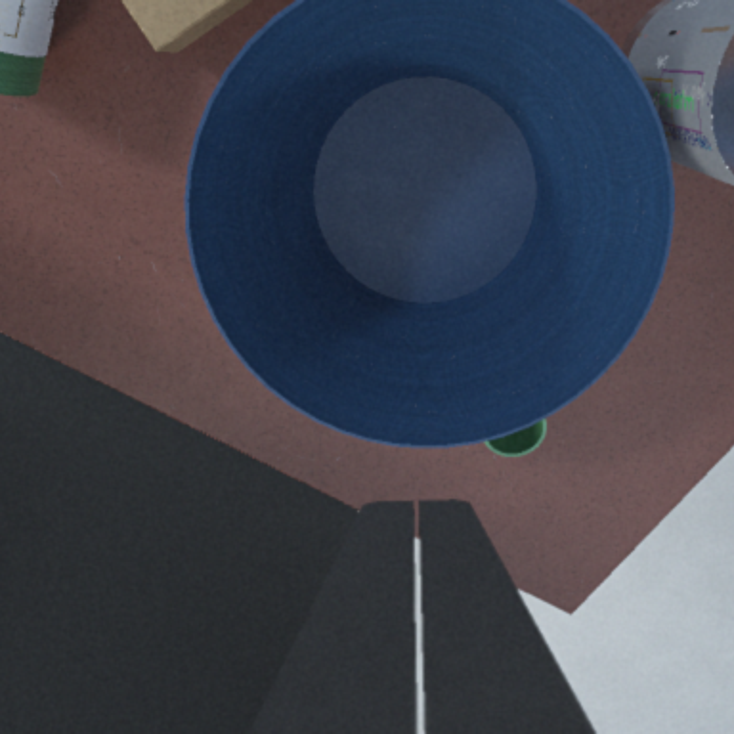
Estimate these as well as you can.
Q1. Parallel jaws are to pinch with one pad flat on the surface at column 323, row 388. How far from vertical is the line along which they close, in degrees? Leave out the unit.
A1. 69

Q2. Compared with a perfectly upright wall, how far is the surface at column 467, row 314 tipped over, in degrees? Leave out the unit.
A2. 24

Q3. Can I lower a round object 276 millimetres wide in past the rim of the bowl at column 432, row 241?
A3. no

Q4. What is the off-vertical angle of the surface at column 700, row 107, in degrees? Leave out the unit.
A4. 0

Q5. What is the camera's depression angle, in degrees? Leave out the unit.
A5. 65

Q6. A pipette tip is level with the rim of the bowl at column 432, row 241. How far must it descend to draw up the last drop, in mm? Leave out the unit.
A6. 79

